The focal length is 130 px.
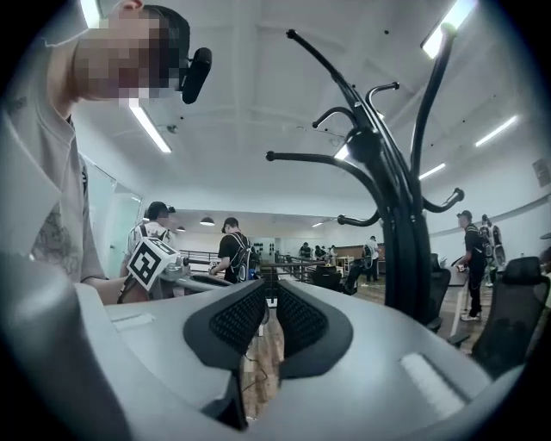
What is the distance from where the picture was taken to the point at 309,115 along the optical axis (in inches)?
79.65

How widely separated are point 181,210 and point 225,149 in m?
1.799

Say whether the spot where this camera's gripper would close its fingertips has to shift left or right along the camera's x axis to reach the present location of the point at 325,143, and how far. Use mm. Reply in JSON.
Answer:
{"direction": "right", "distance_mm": 1165}

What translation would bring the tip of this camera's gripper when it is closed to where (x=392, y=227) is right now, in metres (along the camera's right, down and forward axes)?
(0.153, -0.040, 0.021)

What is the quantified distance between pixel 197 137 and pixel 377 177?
3413mm

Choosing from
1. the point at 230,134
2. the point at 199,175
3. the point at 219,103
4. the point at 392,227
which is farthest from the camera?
the point at 199,175

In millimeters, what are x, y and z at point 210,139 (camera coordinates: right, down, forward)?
(-1448, -1747, 2524)

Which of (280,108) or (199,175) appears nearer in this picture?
(280,108)

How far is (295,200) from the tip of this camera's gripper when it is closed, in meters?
3.136

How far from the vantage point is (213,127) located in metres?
2.233

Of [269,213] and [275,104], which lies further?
[269,213]

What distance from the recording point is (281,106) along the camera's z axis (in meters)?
1.898

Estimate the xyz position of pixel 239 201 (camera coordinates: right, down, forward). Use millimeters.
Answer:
(-804, -368, 2950)

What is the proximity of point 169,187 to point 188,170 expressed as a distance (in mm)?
671

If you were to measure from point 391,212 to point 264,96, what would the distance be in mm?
2604

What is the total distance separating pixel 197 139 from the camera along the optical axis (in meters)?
2.475

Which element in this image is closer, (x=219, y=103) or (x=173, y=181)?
(x=219, y=103)

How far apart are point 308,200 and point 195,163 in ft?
10.201

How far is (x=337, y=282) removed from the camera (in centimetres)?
191.1

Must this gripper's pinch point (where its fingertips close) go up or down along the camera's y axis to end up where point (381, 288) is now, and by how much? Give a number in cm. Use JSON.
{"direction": "down", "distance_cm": 198.8}

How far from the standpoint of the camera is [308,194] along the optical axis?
325.7 centimetres

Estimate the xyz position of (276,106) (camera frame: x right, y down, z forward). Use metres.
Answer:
(0.044, -1.967, 1.900)

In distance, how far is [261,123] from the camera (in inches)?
88.05

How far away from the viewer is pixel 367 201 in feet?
11.510

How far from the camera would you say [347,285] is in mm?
2299

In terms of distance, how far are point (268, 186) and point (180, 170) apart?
2.360 meters

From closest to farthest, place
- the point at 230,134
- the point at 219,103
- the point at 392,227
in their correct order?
the point at 392,227 < the point at 219,103 < the point at 230,134
